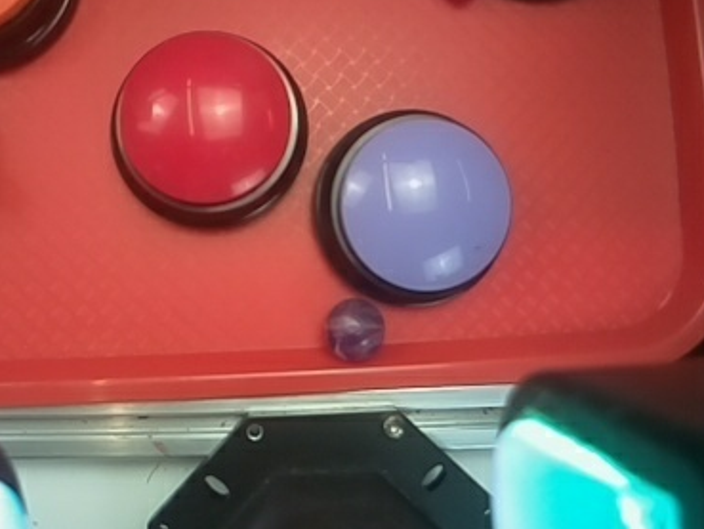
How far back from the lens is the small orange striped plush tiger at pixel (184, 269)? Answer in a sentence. This photo doesn't show any small orange striped plush tiger.
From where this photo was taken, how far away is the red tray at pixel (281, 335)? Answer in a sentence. Relative to the camera, the red tray at pixel (281, 335) sits at a depth of 0.288 m.
